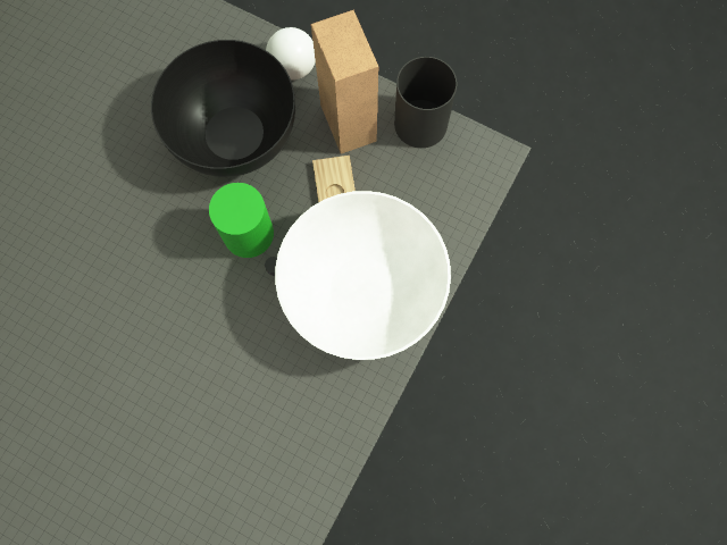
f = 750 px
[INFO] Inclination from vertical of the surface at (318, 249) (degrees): 43
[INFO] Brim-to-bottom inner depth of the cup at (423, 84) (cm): 9.8
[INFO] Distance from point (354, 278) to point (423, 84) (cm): 25.5
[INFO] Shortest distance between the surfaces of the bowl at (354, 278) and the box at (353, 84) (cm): 8.3
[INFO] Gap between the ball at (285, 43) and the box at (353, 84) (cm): 3.4
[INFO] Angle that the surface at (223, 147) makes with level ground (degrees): 0
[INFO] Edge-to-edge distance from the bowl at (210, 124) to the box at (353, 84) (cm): 3.2
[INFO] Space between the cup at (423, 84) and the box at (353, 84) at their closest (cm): 2.7
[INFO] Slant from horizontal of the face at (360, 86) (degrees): 90
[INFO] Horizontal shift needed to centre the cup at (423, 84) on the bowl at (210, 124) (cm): 23.7
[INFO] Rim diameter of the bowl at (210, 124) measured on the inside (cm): 16.4
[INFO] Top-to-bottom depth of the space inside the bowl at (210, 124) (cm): 7.9
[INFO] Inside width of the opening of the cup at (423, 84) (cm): 6.6
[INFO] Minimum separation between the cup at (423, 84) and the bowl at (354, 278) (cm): 10.0
